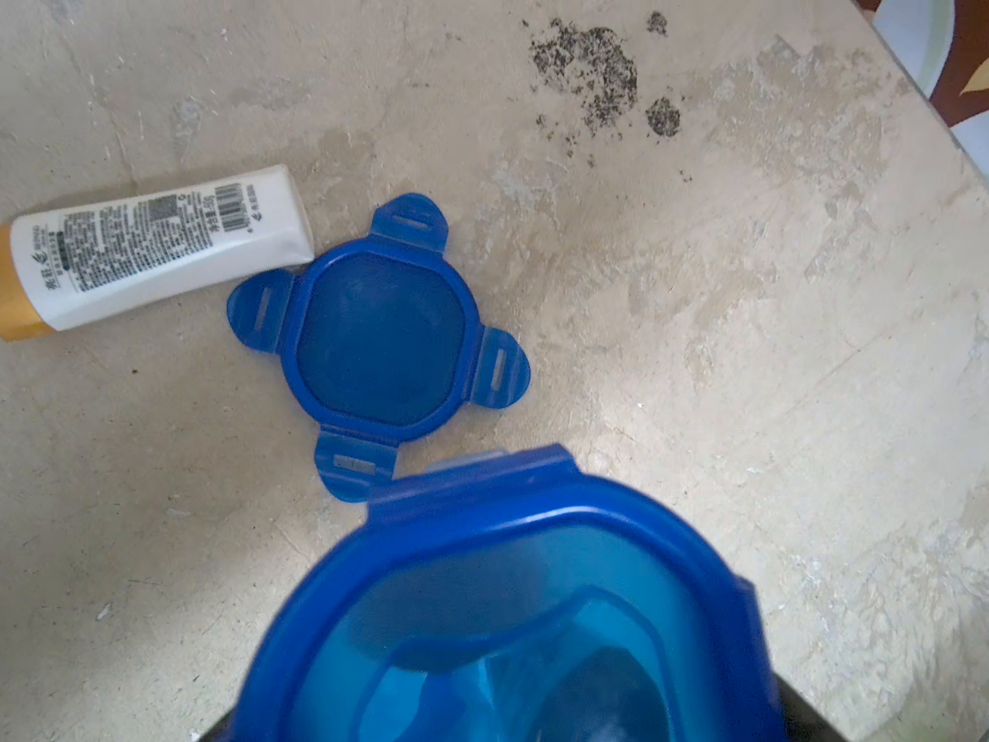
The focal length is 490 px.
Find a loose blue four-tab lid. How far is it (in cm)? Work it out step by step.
Pixel: (383, 340)
Edges: (326, 252), (432, 432)
Size in the image = sqrt((432 - 326)^2 + (432 - 252)^2) = 209 px
Actual size ≈ 8.6 cm
Depth = focal length * actual size / size in the image = 490 * 8.6 / 209 = 20.2 cm
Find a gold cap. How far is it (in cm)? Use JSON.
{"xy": [4, 284], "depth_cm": 17.7}
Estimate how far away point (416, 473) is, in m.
0.21
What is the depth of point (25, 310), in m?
0.18
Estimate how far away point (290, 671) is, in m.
0.06
